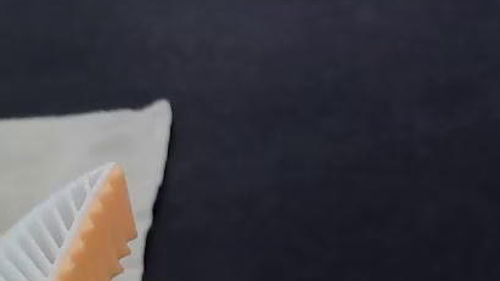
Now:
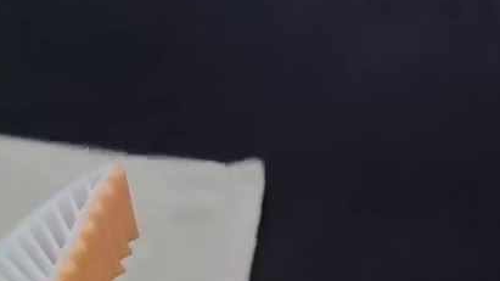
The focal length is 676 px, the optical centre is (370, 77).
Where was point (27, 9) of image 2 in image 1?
out of view
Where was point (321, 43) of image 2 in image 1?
[210, 25]
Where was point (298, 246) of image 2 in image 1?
[200, 149]
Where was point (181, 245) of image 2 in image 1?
[103, 162]
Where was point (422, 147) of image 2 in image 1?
[299, 75]
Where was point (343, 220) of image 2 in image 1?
[236, 128]
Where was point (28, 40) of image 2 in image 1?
out of view
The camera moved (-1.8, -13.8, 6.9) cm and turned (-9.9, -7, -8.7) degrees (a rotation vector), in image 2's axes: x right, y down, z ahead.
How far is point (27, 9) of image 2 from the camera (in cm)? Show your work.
Same point in image 1: out of view, so can't triangulate
Depth by eye ~ 55.6 cm
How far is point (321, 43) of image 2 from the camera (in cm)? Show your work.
Same point in image 1: (210, 25)
Lens distortion: small
Without the rotation = (210, 25) rotated by (9.9, 7, 8.7) degrees = (310, -111)
Shift in y = -111 - 43 = -154 px
Pixels from centre = -111 - 77 = -188 px
Depth = (focal length * move down - pixels from centre * move ahead) / shift = (676 * (-13.8) - (-188) * 6.9) / (-154) = (-9328.8 - (-1297.2)) / (-154) = -8031.6 / (-154) = 52.2 cm
